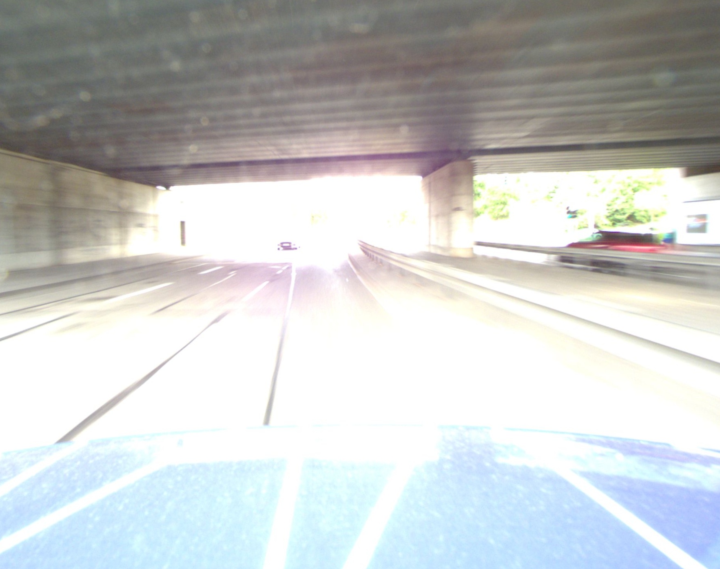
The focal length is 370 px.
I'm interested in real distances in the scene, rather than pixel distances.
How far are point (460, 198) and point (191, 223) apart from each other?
2450 centimetres

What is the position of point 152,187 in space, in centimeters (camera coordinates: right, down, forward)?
(-1453, -667, 2340)

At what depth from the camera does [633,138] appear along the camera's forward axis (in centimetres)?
1618

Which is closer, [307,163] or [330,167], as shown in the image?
[307,163]

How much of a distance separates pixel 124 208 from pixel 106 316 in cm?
1654

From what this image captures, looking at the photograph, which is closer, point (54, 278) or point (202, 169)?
point (54, 278)

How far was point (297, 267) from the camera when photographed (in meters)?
17.6

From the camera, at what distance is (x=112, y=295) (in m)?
9.96

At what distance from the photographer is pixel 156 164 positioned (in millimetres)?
17270

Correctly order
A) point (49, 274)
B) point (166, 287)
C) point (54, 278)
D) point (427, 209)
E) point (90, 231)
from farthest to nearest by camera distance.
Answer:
point (427, 209), point (90, 231), point (49, 274), point (54, 278), point (166, 287)

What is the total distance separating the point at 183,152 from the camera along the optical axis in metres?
15.0

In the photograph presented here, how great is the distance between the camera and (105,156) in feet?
48.2

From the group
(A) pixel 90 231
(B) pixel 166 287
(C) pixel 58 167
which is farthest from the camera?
(A) pixel 90 231

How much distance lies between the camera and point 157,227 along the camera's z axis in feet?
80.0

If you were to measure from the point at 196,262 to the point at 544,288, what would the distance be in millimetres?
17879

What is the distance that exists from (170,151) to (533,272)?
47.8 feet

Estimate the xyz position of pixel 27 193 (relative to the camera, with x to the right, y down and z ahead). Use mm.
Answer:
(-13744, -3642, 13081)

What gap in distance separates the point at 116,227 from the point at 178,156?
736 cm

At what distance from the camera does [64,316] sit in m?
7.27

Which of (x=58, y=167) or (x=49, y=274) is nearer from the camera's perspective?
(x=49, y=274)

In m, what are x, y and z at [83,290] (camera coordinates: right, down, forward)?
(-8.89, 0.24, 10.77)

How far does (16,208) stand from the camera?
12663mm

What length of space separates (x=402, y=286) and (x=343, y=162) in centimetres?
1277
